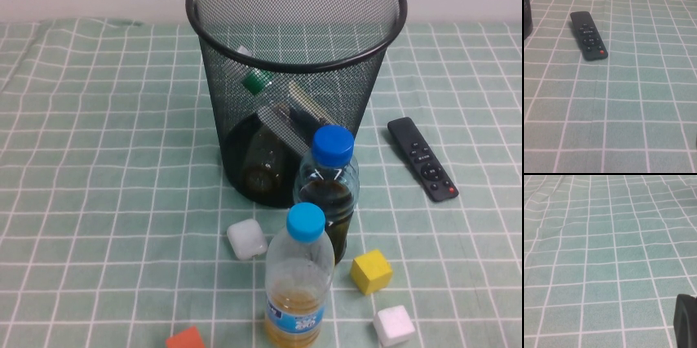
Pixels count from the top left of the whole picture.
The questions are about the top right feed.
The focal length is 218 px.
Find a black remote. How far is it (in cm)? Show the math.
Location: (588, 35)
Edges: (578, 38), (598, 32)
Size in pixels = √((598 − 578)² + (38 − 32)²) = 21 px
Physical size ≈ 4.2 cm
Distance = focal length × physical size ÷ size in pixels = 218 × 4.2 ÷ 21 = 43.6 cm
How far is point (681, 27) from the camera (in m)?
0.510
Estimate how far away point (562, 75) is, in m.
0.352
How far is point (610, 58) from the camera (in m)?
0.395
